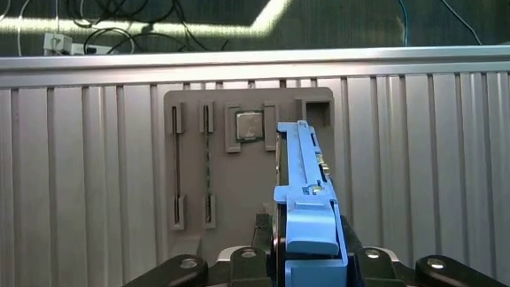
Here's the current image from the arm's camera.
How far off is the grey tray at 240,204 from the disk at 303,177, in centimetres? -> Roughly 29.0 centimetres
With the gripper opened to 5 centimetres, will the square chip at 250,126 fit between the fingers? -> Yes
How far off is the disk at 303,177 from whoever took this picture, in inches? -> Roughly 6.3 inches
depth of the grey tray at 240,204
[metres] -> Roughly 0.426 metres
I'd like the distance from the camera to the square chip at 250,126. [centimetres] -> Roughly 42.3 centimetres
